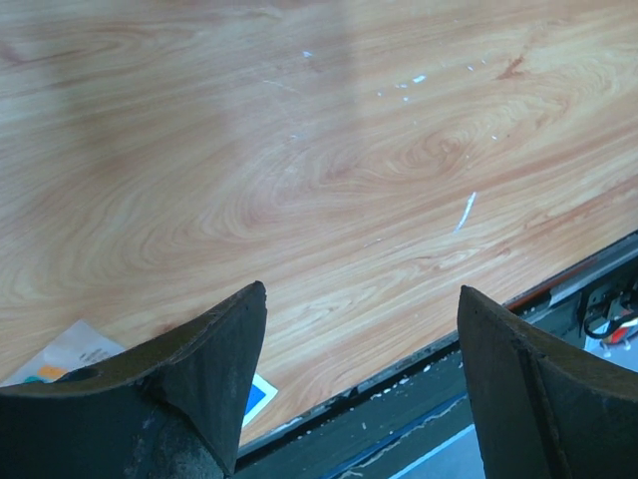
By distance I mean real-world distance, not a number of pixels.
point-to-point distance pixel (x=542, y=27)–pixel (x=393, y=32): 11.5 cm.
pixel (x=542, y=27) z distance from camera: 26.3 cm.
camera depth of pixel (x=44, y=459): 5.3 cm.
